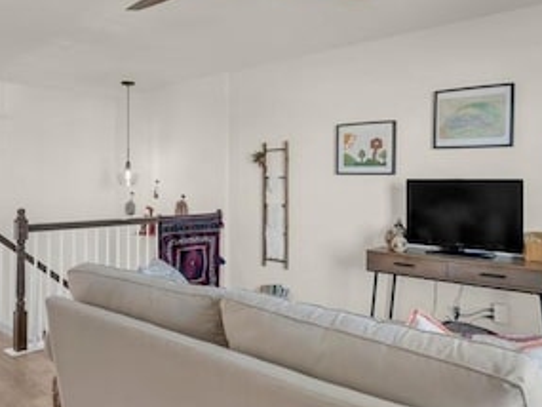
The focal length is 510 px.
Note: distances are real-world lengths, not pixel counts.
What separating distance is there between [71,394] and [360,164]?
3.12 metres

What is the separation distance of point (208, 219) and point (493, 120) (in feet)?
9.30

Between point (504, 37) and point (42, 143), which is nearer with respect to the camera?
point (504, 37)

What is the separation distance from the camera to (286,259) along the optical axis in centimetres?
508

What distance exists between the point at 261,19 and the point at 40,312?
3.09m

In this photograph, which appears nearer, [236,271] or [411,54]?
[411,54]

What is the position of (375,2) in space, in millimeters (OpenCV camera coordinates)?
(671, -1330, 3477)

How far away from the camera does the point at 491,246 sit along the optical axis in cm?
362

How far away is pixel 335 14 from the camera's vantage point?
3696 mm

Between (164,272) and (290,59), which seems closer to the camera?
(164,272)

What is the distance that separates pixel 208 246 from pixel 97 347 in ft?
11.4

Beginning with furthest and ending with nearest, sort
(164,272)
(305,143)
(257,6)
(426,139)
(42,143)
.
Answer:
(42,143)
(305,143)
(426,139)
(257,6)
(164,272)

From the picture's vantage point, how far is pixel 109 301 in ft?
6.60

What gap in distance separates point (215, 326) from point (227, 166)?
401 cm

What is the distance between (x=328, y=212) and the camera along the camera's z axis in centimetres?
477

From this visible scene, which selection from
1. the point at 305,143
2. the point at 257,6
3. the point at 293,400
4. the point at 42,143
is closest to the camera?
the point at 293,400

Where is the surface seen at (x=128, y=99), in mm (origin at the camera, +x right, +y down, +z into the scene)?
(-1904, -1357, 6570)

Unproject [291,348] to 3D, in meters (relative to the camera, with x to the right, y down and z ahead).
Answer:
(0.05, 0.41, 1.46)

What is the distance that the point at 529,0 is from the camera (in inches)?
140

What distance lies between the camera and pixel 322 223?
4812 millimetres

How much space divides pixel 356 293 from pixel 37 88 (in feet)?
14.0

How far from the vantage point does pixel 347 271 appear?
15.2ft

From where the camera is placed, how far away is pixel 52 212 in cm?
595
